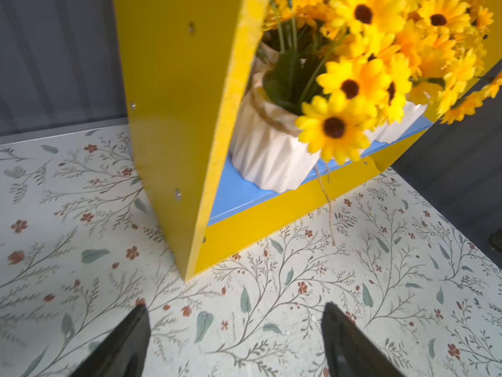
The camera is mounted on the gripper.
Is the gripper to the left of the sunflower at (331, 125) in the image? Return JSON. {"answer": true}
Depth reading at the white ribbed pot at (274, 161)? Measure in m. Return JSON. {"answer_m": 0.211}
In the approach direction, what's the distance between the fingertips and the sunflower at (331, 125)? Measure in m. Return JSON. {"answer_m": 0.057}
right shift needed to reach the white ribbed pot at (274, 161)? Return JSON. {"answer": true}
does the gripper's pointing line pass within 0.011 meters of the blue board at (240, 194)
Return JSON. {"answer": false}
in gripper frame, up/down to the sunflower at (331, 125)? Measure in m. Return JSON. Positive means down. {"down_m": -0.059}
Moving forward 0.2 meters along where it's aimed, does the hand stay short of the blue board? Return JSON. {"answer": false}
